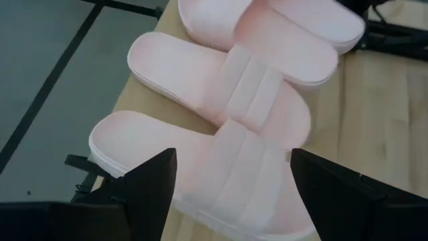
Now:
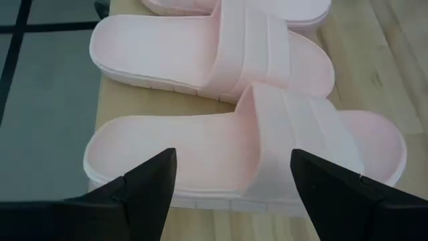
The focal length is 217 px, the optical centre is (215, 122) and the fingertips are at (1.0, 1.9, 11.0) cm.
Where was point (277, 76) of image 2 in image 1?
[252, 120]
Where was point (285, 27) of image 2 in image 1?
[280, 82]
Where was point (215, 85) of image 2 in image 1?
[204, 110]
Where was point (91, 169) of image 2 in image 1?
[94, 144]
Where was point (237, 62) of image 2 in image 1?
[224, 99]
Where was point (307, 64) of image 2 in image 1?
[289, 118]
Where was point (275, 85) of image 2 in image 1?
[247, 126]
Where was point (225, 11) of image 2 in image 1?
[233, 55]
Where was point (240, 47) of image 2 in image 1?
[231, 88]
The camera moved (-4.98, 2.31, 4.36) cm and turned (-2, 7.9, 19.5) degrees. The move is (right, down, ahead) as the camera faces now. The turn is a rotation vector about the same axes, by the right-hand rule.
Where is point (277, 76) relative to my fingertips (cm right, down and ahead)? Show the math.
In image 1: (252, 120)
Lens distortion: small
Without the rotation = (252, 120) rotated by (2, -7.9, -19.5) degrees = (218, 106)
Parallax in x = 218 - 277 = -59 px
Pixels from centre = 218 - 215 = 3 px
Depth = (focal length × move right - pixels from centre × move ahead) / parallax = (217 × (-4.98) - 3 × 4.36) / (-59) = (-1080.66 - 13.08) / (-59) = -1093.74 / (-59) = 18.5 cm
Right of the camera = (x - centre x) × depth / focal length = (277 - 215) × 18.5 / 217 = 5.3 cm
Down from the camera = (y - centre y) × depth / focal length = (76 - 122) × 18.5 / 217 = -3.9 cm
Offset = (right, down, depth) - fingertips = (5.3, -3.9, 18.5) - (1.0, 1.9, 11.0) = (4.3, -5.8, 7.5) cm
Between the fingers? no
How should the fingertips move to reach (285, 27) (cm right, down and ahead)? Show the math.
In image 1: (280, 82)
Lens distortion: small
Without the rotation = (280, 82) rotated by (2, -7.9, -19.5) degrees = (232, 61)
Parallax in x = 232 - 285 = -53 px
Pixels from centre = 232 - 215 = 17 px
Depth = (focal length × move right - pixels from centre × move ahead) / parallax = (217 × (-4.98) - 17 × 4.36) / (-53) = (-1080.66 - 74.12) / (-53) = -1154.78 / (-53) = 21.8 cm
Right of the camera = (x - centre x) × depth / focal length = (285 - 215) × 21.8 / 217 = 7.0 cm
Down from the camera = (y - centre y) × depth / focal length = (27 - 122) × 21.8 / 217 = -9.5 cm
Offset = (right, down, depth) - fingertips = (7.0, -9.5, 21.8) - (1.0, 1.9, 11.0) = (6.0, -11.4, 10.8) cm
Between the fingers? no
